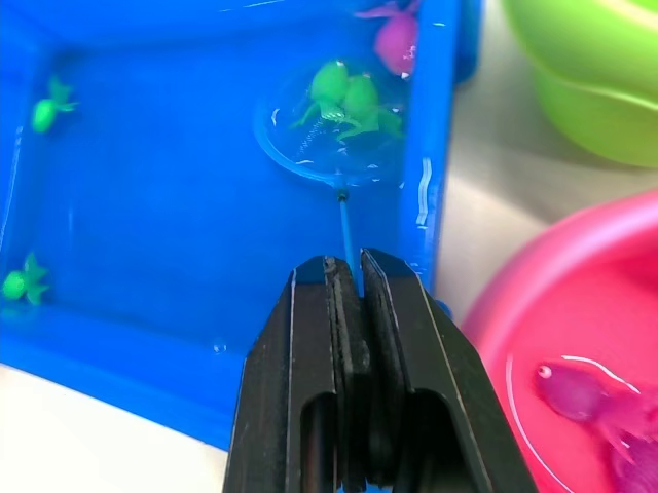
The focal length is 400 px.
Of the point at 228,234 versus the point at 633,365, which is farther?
the point at 228,234

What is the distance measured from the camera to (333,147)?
6.99 inches

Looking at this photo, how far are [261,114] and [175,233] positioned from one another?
0.251ft

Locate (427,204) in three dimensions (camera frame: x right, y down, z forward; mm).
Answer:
(26, -11, 110)

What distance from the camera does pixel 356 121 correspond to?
0.178m

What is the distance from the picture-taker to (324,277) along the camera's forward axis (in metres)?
0.076

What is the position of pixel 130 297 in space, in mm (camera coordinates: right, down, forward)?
(-107, 29, 212)

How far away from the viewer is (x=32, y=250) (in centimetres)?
24.1

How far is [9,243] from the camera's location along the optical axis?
0.781 ft

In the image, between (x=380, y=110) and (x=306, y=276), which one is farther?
(x=380, y=110)

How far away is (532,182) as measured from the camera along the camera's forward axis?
175mm

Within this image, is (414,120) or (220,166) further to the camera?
(220,166)

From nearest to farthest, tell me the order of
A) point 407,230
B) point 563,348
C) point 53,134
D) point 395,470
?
point 395,470
point 407,230
point 563,348
point 53,134

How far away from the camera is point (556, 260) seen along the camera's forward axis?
10.3cm

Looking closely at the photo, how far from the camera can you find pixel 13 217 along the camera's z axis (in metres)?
0.237

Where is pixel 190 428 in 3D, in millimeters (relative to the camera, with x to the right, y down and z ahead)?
(-45, 60, 128)

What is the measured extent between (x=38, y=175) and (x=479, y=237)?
10.22 inches

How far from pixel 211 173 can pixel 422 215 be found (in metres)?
0.130

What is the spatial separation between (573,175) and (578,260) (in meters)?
0.084

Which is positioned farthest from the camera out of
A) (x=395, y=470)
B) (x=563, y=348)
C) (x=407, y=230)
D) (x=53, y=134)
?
(x=53, y=134)

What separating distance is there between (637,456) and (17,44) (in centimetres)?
35.9

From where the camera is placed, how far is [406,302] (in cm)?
6.8

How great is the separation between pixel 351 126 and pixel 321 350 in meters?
0.137
